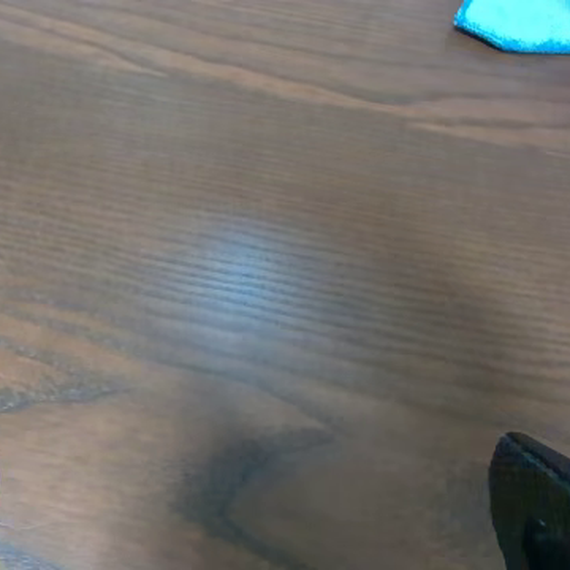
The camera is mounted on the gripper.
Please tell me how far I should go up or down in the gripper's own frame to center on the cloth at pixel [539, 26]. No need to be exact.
3 inches up in the tool frame.
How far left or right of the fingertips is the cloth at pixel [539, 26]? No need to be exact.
That's 8 inches to the right.
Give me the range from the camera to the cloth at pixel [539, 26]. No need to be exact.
That's 13 inches.
